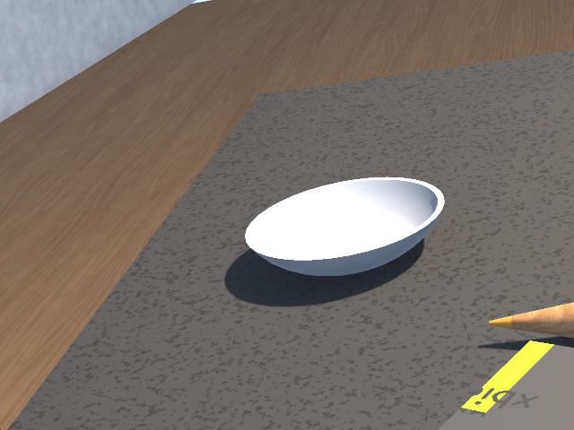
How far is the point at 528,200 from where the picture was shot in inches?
23.99

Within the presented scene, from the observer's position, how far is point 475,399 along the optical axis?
0.384 metres

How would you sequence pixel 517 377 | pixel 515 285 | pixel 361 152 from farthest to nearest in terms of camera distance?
pixel 361 152 → pixel 515 285 → pixel 517 377

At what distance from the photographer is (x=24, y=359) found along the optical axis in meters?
2.396

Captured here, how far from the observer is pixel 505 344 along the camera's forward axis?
48.2 centimetres

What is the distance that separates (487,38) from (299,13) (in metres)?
1.078

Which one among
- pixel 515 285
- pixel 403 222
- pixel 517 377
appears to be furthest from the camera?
pixel 403 222

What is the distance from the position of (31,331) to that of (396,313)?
2074 millimetres

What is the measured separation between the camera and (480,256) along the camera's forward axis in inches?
22.08

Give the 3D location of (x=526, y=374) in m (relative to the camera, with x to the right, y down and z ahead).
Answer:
(0.075, 0.050, 0.392)

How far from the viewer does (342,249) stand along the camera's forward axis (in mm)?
590

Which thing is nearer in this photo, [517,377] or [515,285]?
[517,377]

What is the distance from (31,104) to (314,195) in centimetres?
379.8

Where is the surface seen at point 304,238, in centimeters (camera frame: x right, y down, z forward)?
(0.8, 1.2, 61.0)

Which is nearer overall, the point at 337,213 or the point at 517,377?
the point at 517,377

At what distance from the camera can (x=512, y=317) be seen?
477 millimetres

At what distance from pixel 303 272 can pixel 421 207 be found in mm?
72

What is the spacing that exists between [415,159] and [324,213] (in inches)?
3.77

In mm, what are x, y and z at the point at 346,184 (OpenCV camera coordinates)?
(30, -15, 626)

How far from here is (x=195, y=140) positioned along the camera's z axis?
3506 mm

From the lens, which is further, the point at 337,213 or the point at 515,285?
the point at 337,213

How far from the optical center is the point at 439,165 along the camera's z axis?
681 mm

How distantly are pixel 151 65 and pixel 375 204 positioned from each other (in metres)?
3.918
